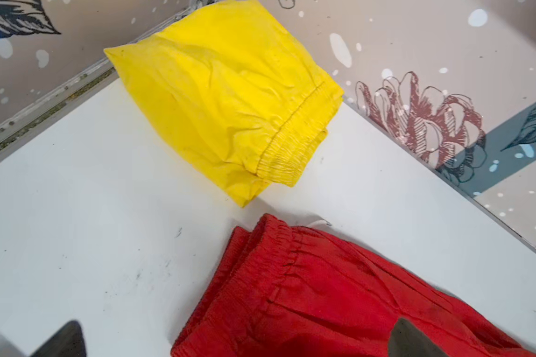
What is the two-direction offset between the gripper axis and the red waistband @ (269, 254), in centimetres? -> 3.8 right, then 14.6 down
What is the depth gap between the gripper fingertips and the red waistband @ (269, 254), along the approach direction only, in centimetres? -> 18.6
